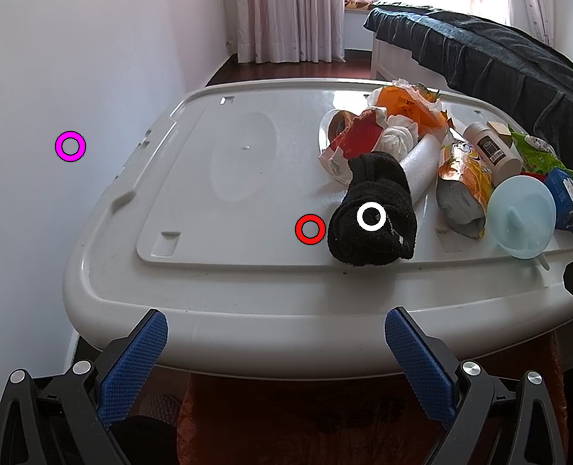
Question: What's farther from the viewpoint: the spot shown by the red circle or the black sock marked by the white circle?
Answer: Between the spot shown by the red circle and the black sock marked by the white circle, the more distant from the lens is the spot shown by the red circle.

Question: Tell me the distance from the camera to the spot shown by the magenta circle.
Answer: From the lens, the spot shown by the magenta circle is about 15.7 inches away.

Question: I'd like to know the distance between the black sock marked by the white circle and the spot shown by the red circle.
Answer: The real-world distance between the black sock marked by the white circle and the spot shown by the red circle is approximately 2.6 inches.

